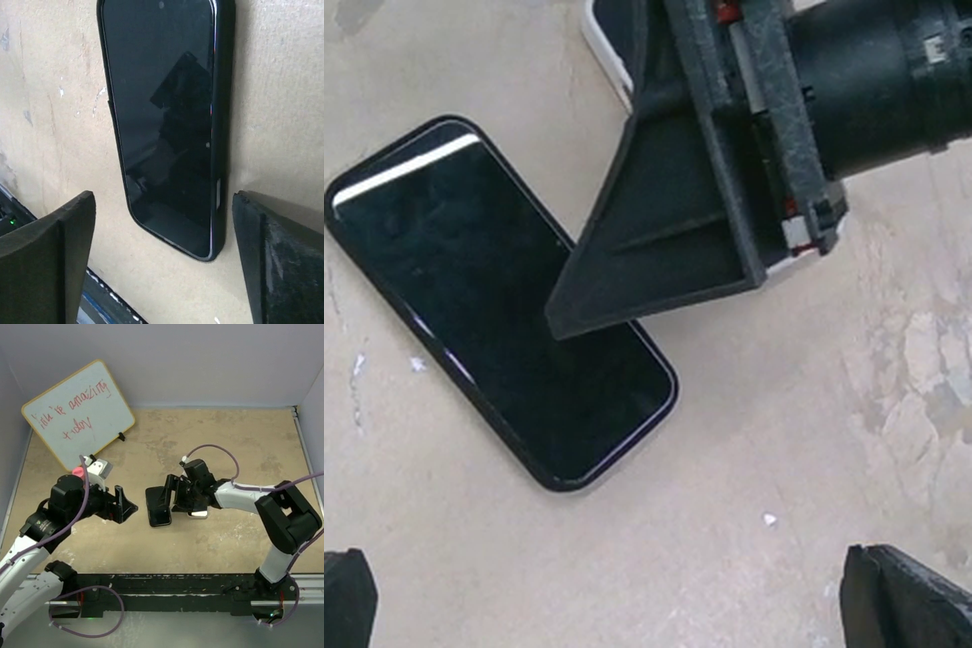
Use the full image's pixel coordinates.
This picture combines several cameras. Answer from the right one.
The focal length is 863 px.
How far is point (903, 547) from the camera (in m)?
0.410
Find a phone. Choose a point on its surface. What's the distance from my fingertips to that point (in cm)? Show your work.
Where the fingertips would meet: pixel (609, 566), depth ≈ 14.8 cm
Phone: pixel (495, 334), depth ≈ 33.6 cm
Ahead = object depth − fingertip depth = 33.6 − 14.8 = 18.8 cm
Right of the fingertips ≈ -5.5 cm
Down from the fingertips ≈ -5.8 cm
Straight-line distance = √(ahead² + right² + down²) = √(18.8² + (-5.5)² + (-5.8)²) = 20.4 cm
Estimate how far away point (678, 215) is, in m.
0.269
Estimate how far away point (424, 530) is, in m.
0.319
